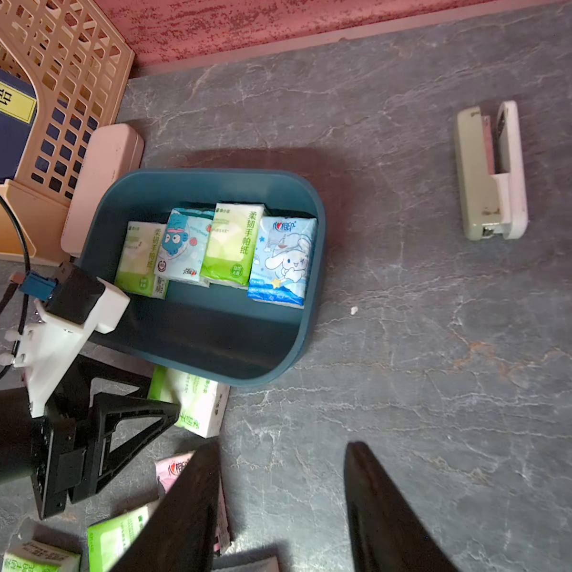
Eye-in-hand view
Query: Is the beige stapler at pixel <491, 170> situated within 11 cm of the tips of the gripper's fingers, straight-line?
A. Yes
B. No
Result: B
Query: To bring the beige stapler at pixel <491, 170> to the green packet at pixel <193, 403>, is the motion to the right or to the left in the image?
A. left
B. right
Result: A
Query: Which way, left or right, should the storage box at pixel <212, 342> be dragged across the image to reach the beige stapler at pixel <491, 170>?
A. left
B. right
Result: B
